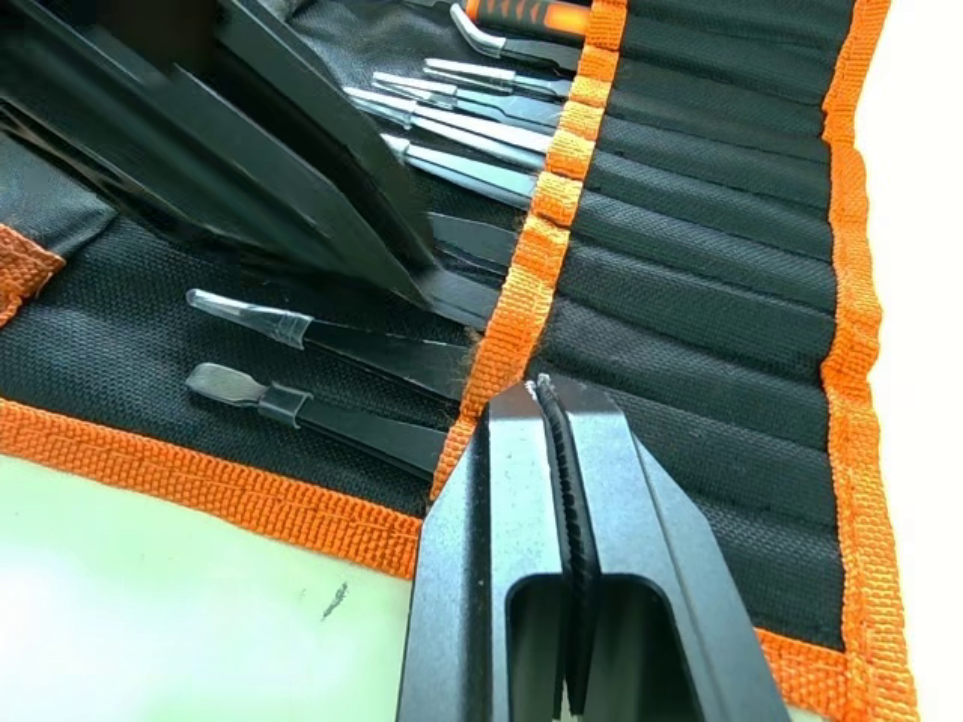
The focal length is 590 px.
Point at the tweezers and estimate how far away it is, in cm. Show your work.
Pixel: (410, 447)
Edges: (191, 374), (438, 457)
Span in pixels = sqrt((438 - 191)^2 + (457 - 374)^2) = 261 px
True span ≈ 4.8 cm
Depth = focal length * true span / span in pixels = 590 * 4.8 / 261 = 10.9 cm
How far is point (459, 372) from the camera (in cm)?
11.1
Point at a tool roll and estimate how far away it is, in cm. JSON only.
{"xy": [686, 277], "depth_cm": 12.3}
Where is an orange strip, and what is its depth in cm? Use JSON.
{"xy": [27, 266], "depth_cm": 11.6}
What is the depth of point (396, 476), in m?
0.103
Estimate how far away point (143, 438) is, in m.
0.102
